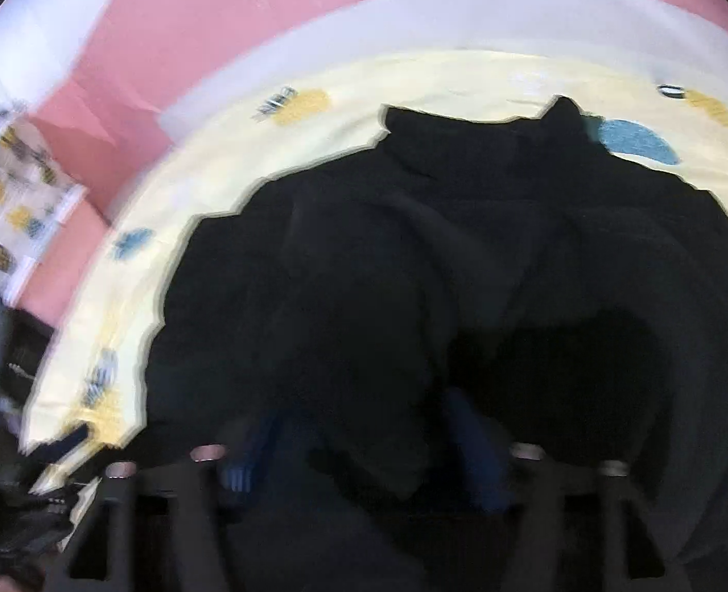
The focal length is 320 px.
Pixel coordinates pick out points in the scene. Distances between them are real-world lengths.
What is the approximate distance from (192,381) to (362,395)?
14.0cm

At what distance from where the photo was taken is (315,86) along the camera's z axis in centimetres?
51.3

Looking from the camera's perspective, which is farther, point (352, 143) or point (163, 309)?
point (352, 143)

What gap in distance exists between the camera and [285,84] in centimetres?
57.2

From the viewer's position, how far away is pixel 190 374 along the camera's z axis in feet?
0.664

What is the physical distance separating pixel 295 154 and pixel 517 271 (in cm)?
37.2

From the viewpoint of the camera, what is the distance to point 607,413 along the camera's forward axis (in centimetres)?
9.2

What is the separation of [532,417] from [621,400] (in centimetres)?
4.1

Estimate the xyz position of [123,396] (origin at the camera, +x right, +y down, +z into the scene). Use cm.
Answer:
(-27.7, 11.1, 27.5)

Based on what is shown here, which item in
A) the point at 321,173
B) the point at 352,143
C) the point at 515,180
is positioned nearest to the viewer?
the point at 515,180

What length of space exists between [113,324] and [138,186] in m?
0.939

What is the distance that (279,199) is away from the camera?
0.933 ft

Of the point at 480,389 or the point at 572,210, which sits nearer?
the point at 480,389

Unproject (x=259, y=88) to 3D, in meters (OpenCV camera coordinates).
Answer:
(-0.242, -0.485, 0.598)

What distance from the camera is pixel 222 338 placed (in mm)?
208

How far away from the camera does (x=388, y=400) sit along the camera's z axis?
0.419 feet

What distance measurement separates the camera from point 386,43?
44.6cm

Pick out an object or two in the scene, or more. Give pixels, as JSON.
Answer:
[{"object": "black garment", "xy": [418, 283]}]
